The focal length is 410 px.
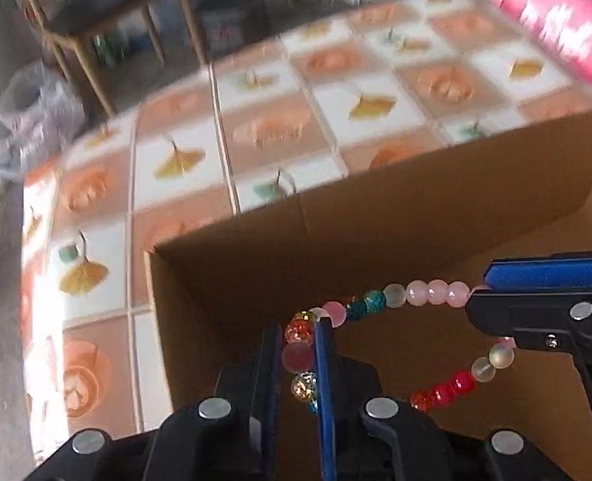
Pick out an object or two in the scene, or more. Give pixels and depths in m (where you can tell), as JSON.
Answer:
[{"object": "open cardboard box", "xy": [428, 207], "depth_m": 0.212}, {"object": "bead bracelet", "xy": [400, 291]}]

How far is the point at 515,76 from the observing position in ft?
1.199

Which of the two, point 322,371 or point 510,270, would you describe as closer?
point 322,371

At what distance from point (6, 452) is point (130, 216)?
0.765 m

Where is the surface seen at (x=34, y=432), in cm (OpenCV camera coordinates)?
(-20.1, 15.0, 24.1)

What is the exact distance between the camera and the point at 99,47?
1370 mm

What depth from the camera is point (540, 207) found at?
0.246 meters

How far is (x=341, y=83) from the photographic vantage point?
405 millimetres

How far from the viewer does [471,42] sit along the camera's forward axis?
0.412 metres

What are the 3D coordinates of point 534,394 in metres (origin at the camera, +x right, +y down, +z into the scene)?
(0.147, 0.096, 0.208)

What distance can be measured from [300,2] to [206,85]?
1.379 meters

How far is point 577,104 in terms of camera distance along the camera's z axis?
32.6 centimetres

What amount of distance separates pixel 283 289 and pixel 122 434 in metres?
0.145

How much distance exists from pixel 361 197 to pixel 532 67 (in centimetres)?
33.6

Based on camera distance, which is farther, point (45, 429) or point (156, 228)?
point (156, 228)

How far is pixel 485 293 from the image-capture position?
12.2 centimetres

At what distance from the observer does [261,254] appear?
204 millimetres

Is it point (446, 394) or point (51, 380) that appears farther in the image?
point (51, 380)
